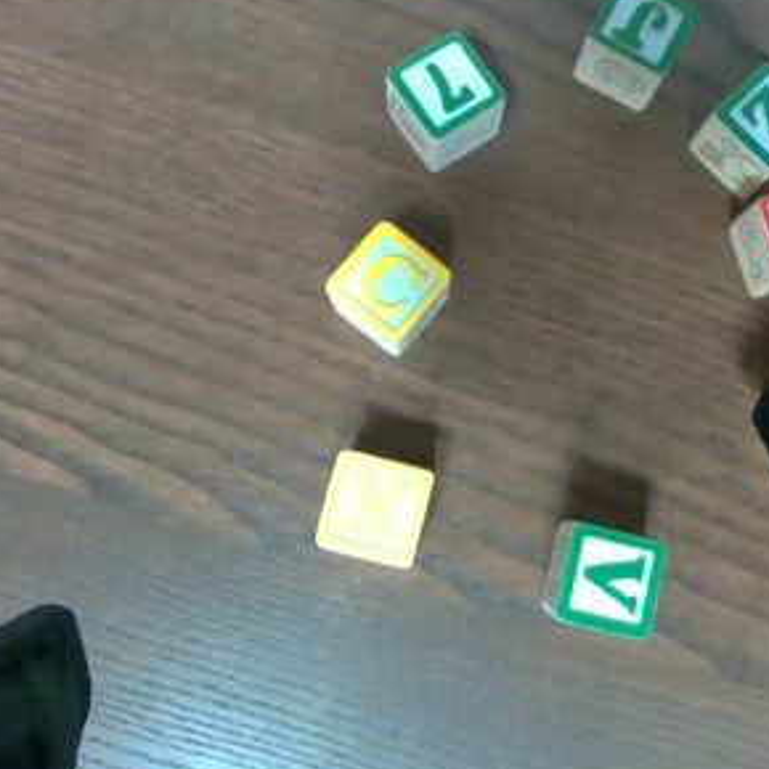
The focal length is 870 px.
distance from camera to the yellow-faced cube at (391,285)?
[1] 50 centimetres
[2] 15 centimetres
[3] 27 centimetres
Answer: 3
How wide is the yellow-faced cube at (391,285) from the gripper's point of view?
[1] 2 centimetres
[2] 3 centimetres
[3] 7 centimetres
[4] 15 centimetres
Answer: 2
